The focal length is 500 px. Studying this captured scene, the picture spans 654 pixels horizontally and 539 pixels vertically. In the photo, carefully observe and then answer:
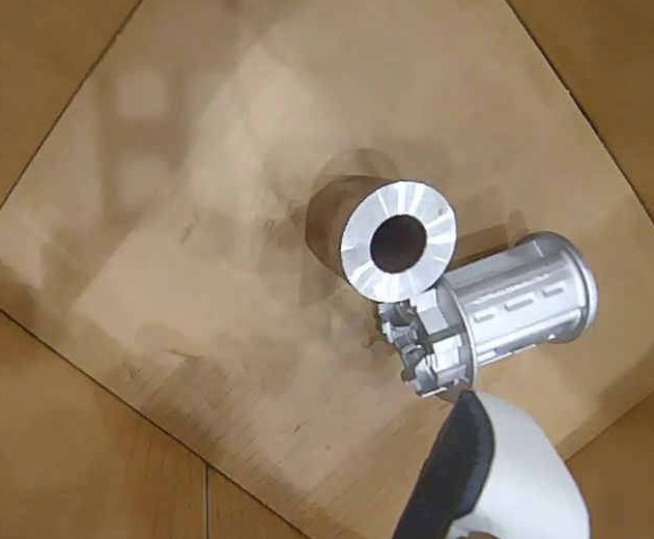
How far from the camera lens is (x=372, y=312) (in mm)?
245

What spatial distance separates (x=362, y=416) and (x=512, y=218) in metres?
0.115

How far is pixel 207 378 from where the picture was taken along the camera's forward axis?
23.4 cm

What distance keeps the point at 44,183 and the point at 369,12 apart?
146 mm

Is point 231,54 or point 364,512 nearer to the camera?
point 231,54

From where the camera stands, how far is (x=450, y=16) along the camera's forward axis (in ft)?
0.734

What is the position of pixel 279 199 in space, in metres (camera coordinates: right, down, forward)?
(-0.021, -0.027, 0.224)

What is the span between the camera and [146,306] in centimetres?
22.1

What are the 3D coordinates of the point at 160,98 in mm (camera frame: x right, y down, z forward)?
(-67, -66, 206)

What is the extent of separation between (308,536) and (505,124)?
8.92 inches

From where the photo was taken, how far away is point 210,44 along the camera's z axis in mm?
206

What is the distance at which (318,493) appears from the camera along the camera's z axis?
0.262 metres

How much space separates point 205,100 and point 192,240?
0.057m

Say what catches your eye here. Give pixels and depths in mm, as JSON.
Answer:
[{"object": "hollow cylinder", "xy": [396, 245], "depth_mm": 207}, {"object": "ribbed sleeve", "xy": [504, 311], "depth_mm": 217}, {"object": "box floor", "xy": [151, 266], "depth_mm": 218}]

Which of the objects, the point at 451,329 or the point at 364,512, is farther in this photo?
the point at 364,512

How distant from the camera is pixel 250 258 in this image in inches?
8.91

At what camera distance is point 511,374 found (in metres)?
0.267

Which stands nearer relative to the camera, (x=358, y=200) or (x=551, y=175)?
(x=358, y=200)
